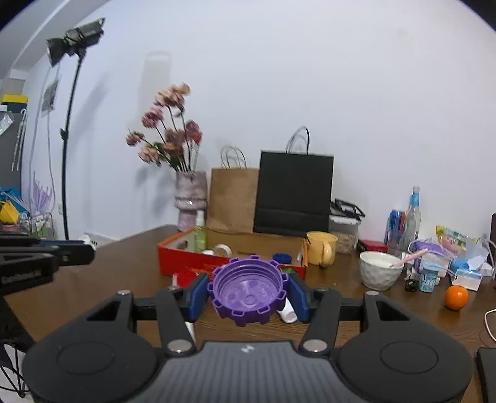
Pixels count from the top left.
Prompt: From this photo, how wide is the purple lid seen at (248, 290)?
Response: I'd say 4.3 cm.

